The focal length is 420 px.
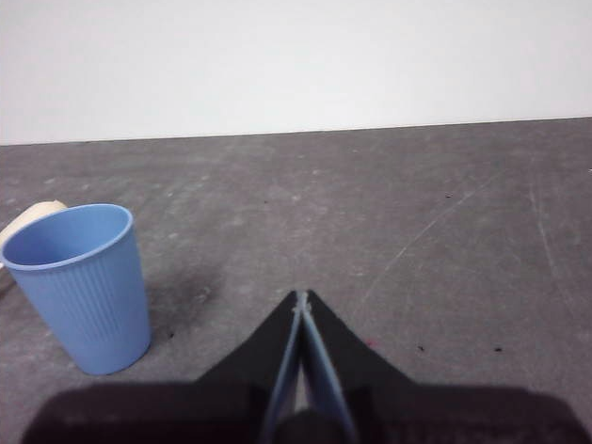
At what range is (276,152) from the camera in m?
0.69

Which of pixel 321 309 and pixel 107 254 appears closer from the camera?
pixel 321 309

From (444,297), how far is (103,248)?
0.26 metres

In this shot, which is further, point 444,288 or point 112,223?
point 444,288

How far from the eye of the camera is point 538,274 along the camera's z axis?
35.9cm

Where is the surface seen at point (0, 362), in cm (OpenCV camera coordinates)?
(-22.9, 10.9, 33.3)

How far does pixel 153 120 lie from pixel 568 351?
0.73 meters

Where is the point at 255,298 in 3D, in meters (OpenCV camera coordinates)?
(-0.035, 0.067, 0.373)

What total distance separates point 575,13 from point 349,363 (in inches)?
29.35

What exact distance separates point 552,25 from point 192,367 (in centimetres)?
68.2

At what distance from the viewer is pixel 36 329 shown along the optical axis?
14.43 inches

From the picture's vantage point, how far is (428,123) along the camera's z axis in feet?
2.38

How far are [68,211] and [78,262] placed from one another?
72 millimetres

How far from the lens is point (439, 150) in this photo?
62.4 centimetres

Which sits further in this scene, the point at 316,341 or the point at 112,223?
the point at 112,223

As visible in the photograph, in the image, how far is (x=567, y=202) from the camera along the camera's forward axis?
1.493 ft

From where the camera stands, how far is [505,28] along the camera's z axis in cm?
63.7

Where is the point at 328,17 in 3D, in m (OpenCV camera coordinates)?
(0.052, -0.322, 0.666)

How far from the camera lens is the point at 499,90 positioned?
68.2cm

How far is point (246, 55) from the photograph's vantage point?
0.71 meters

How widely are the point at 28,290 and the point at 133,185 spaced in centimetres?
38.0

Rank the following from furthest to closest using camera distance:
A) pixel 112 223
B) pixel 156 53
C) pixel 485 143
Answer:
pixel 156 53 > pixel 485 143 > pixel 112 223

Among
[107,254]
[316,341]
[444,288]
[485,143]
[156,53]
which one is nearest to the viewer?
[316,341]
